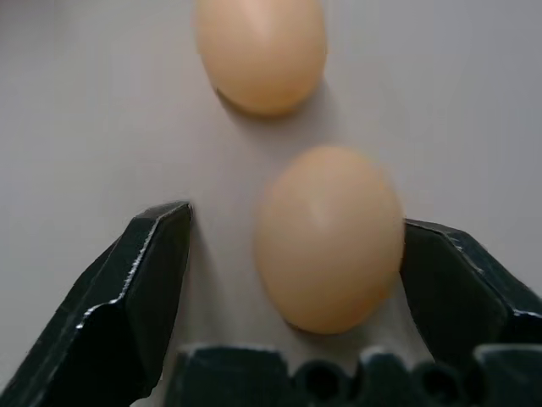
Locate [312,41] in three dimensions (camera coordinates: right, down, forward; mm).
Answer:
(13, -45, 93)

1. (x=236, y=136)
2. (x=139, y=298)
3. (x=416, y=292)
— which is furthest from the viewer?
(x=236, y=136)

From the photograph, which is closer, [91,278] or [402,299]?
[91,278]

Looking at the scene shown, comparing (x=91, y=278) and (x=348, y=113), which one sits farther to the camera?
(x=348, y=113)

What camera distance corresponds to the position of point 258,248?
3.34 inches

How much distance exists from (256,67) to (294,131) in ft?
0.094

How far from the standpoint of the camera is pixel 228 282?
0.096 meters

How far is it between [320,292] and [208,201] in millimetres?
46

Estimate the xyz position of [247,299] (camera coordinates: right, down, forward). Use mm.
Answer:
(-5, 28, 95)

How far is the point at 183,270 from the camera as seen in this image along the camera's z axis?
9.0cm

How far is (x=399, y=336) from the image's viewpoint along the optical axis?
91 mm

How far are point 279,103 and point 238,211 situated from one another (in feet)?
0.113

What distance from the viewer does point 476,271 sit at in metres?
0.064

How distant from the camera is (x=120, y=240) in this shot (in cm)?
6.8

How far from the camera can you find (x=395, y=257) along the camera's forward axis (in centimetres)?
7.9

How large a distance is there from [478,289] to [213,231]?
6.7 centimetres

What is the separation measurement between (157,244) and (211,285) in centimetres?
3.1

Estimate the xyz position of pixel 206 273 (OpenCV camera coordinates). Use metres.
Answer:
(-0.017, 0.020, 0.096)

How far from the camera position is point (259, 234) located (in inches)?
3.37

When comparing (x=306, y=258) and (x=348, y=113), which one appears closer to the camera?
(x=306, y=258)

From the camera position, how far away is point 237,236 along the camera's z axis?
3.94 inches

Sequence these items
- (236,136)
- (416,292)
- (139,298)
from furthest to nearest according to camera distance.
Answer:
(236,136) > (416,292) > (139,298)
